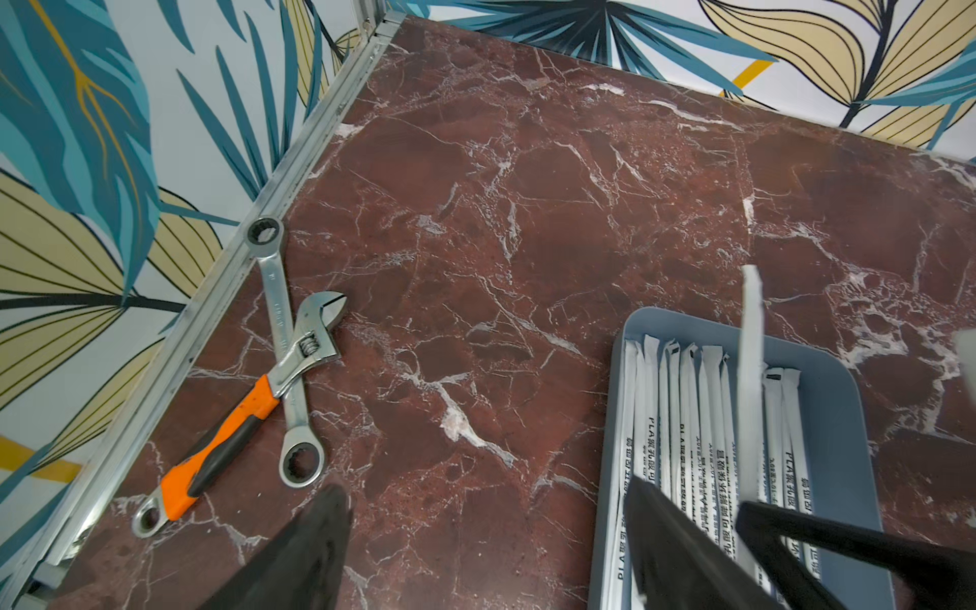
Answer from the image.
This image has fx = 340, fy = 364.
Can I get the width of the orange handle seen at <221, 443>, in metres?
0.028 m
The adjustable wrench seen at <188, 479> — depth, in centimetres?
24.2 cm
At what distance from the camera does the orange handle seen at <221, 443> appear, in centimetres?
25.1 cm
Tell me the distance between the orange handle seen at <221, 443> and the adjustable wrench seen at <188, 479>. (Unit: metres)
0.028 m
